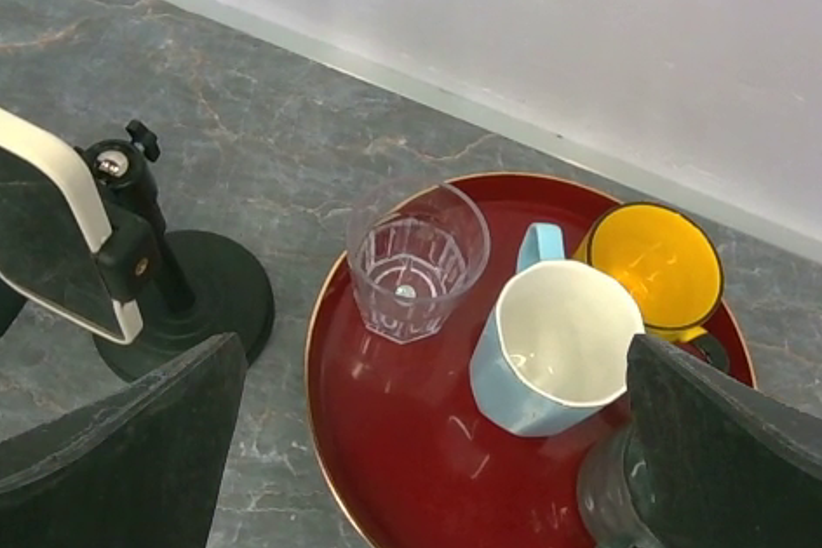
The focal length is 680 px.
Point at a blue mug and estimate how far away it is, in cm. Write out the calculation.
Pixel: (547, 366)
Edges: (519, 436), (594, 269)
Span in pixels = sqrt((594 - 519)^2 + (436 - 269)^2) = 183 px
Real span: about 10.9 cm
Distance from the camera = focal length * real span / span in pixels = 680 * 10.9 / 183 = 40.5 cm
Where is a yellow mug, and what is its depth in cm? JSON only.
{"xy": [645, 244], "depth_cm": 44.8}
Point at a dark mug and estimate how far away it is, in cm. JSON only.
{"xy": [613, 484], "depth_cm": 36.6}
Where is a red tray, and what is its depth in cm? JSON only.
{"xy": [467, 505], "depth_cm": 41.5}
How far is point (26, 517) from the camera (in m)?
0.07
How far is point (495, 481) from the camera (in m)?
0.42
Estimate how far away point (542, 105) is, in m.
0.56
